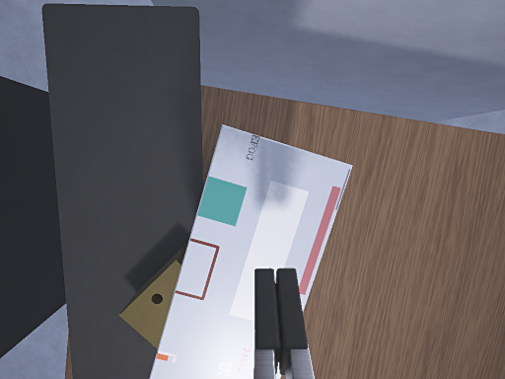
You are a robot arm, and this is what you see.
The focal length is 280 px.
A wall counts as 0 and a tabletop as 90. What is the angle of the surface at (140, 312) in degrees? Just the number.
90
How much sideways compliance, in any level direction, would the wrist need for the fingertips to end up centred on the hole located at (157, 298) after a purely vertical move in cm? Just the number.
17.5
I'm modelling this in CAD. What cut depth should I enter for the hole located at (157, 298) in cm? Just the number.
1.5
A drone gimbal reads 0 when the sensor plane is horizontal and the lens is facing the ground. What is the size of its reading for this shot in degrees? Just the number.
7
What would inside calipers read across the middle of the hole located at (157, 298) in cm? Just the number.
1.4
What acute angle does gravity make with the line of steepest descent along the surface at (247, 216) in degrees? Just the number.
90
